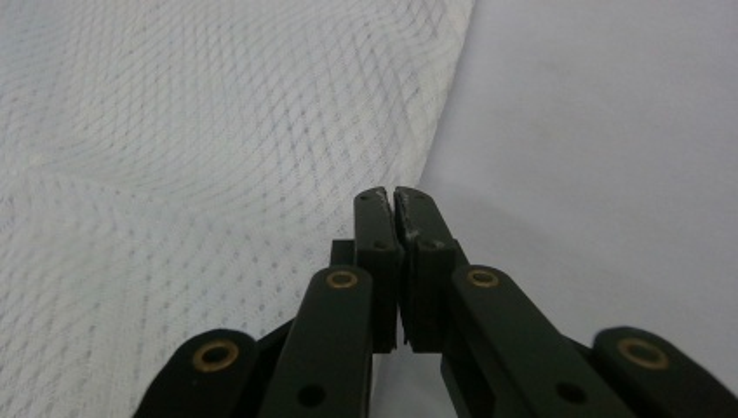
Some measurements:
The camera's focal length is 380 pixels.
**Question:** Is the separation between the spot at pixel x=103, y=310 and the camera under 8 cm?
**Answer:** No

**Question:** How far back from the lens is the spot at pixel x=84, y=232 in cm?
**Answer:** Around 12.8 cm

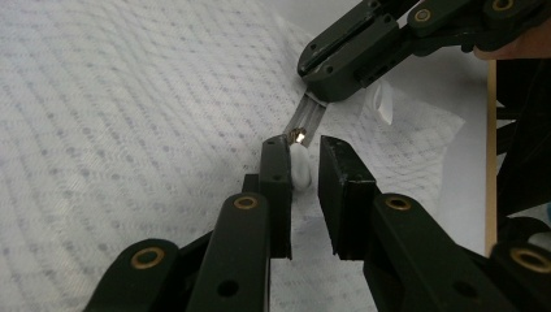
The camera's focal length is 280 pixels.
**Question:** Is the separation between the spot at pixel x=222, y=116 and the camera under 30 cm?
**Answer:** Yes

**Question:** How far back from the lens is the spot at pixel x=59, y=128 in cm?
**Answer:** Around 9.1 cm

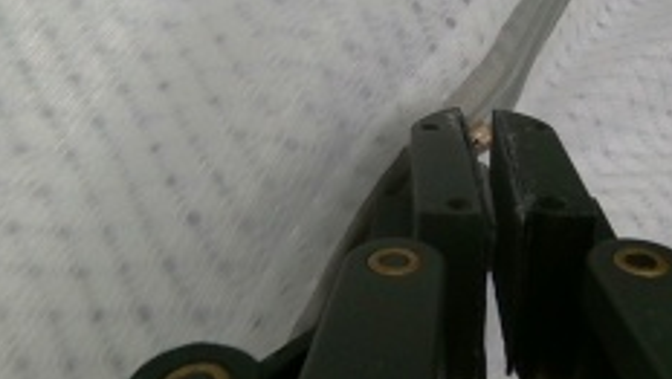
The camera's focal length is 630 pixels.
**Question:** Is the separation between the spot at pixel x=166, y=82 and the camera under 5 cm?
**Answer:** No

**Question:** How far back from the lens is the spot at pixel x=88, y=339 in cm?
**Answer:** Around 10.6 cm

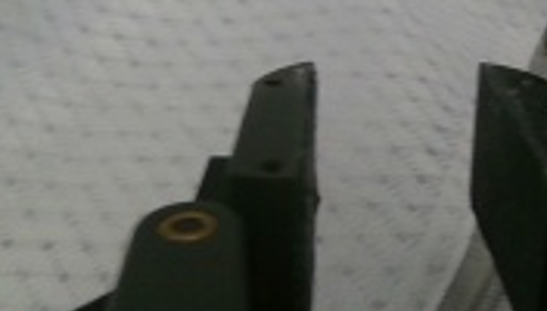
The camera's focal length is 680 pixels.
**Question:** Is the separation between the spot at pixel x=32, y=125 and the camera under 9 cm?
**Answer:** No

**Question:** How far back from the lens is the spot at pixel x=231, y=60 in cm?
**Answer:** Around 16.2 cm

